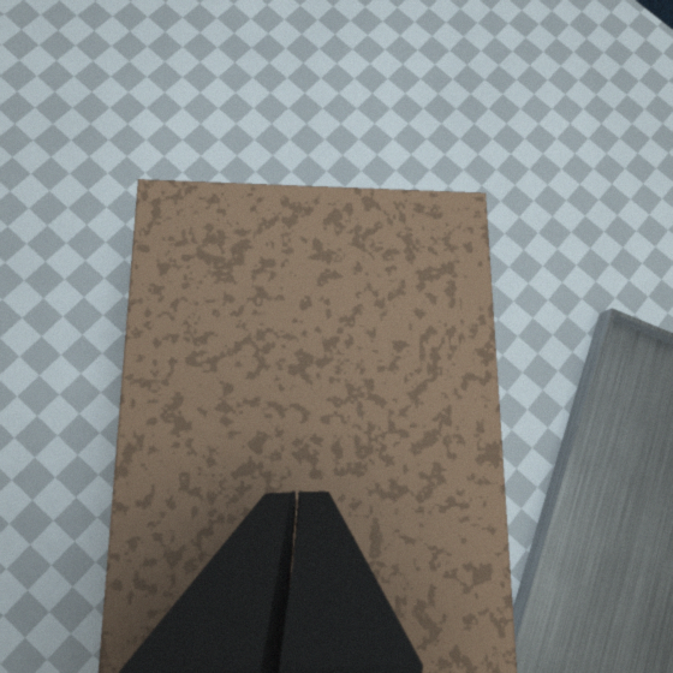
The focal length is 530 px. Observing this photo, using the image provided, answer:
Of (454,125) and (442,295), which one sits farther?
(454,125)

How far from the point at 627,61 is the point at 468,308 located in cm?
21.7

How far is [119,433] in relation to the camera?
0.523 feet

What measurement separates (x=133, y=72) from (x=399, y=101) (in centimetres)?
13.4

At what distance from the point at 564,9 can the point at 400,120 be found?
0.120m

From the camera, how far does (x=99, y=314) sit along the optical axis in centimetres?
24.0

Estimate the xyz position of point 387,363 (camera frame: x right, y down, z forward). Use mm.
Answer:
(16, 9, 171)

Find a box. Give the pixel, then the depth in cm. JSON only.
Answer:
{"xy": [314, 398], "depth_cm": 16.7}

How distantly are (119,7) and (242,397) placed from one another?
0.756 ft

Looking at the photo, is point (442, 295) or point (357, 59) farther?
point (357, 59)

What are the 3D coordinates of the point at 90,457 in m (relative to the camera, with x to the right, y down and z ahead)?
(-0.105, 0.051, 0.227)

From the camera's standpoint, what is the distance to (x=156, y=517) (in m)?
0.156

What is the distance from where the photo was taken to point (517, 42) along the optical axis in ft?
0.949

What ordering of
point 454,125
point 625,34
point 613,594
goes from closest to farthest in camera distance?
point 613,594 < point 454,125 < point 625,34

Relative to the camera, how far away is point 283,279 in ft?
0.570

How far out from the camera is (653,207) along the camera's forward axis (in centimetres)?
27.6

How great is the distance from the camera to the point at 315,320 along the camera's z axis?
0.564ft

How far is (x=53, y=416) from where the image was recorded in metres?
0.229
